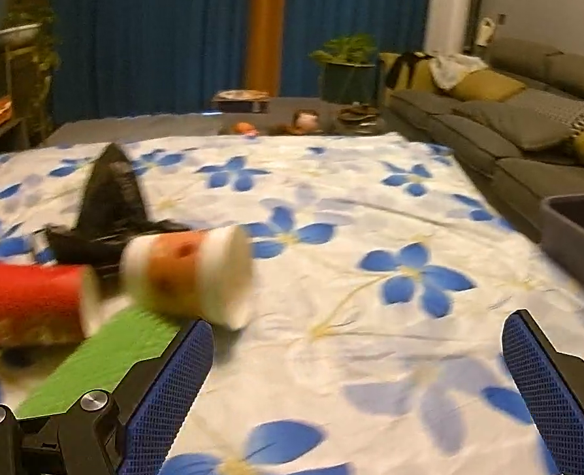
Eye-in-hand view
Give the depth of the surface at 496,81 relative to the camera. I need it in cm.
Approximately 214.9 centimeters.
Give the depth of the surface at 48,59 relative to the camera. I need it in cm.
Approximately 183.9 centimeters.
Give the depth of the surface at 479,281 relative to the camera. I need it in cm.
Approximately 33.0 centimeters.
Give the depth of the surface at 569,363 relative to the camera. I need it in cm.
Approximately 7.3 centimeters.
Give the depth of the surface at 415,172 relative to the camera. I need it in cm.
Approximately 55.1 centimeters.
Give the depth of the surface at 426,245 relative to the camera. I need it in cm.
Approximately 38.3 centimeters.
